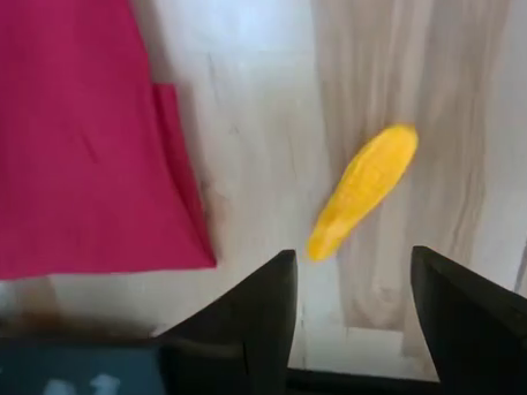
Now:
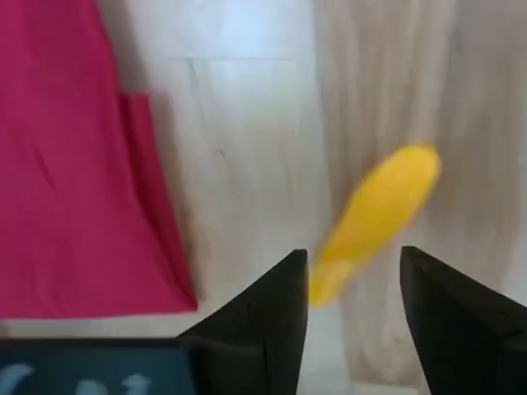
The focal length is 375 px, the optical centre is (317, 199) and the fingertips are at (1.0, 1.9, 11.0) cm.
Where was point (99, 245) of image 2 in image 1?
[134, 213]
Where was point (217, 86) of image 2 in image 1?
[231, 76]
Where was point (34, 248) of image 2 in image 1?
[78, 216]
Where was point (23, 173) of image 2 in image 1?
[70, 154]
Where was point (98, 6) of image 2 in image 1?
[133, 10]
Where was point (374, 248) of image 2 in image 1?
[365, 211]
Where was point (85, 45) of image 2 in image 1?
[124, 44]
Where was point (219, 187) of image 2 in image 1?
[234, 161]
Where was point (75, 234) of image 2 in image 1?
[114, 204]
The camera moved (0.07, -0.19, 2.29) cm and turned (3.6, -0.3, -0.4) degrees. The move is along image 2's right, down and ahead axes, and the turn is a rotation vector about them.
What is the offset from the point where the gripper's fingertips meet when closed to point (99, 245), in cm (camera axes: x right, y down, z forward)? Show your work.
In image 1: (134, 213)
Lens distortion: small
With the camera's turn undone = (134, 213) rotated by (-3.6, 0.3, 0.4) degrees = (135, 235)
Parallax in x = 135 - 99 = 36 px
Pixels from centre = 135 - 317 = -182 px
Depth = (focal length * move right - pixels from centre * move ahead) / parallax = (375 * 0.07 - (-182) * 2.29) / 36 = (26.25 - (-416.78)) / 36 = 443.03 / 36 = 12.3 cm
Right of the camera = (x - centre x) * depth / focal length = (99 - 317) * 12.3 / 375 = -7.2 cm
Down from the camera = (y - centre y) * depth / focal length = (245 - 199) * 12.3 / 375 = 1.5 cm
Offset = (right, down, depth) - fingertips = (-7.2, 1.5, 12.3) - (1.0, 1.9, 11.0) = (-8.2, -0.4, 1.3) cm
Would the fingertips close on that exact spot? no
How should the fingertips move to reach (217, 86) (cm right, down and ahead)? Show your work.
In image 1: (231, 76)
Lens distortion: small
With the camera's turn undone = (231, 76) rotated by (-3.6, 0.3, 0.4) degrees = (235, 101)
Parallax in x = 235 - 217 = 18 px
Pixels from centre = 235 - 317 = -82 px
Depth = (focal length * move right - pixels from centre * move ahead) / parallax = (375 * 0.07 - (-82) * 2.29) / 18 = (26.25 - (-187.78)) / 18 = 214.03 / 18 = 11.9 cm
Right of the camera = (x - centre x) * depth / focal length = (217 - 317) * 11.9 / 375 = -3.2 cm
Down from the camera = (y - centre y) * depth / focal length = (86 - 199) * 11.9 / 375 = -3.6 cm
Offset = (right, down, depth) - fingertips = (-3.2, -3.6, 11.9) - (1.0, 1.9, 11.0) = (-4.2, -5.5, 0.9) cm
Would the fingertips close on that exact spot? no
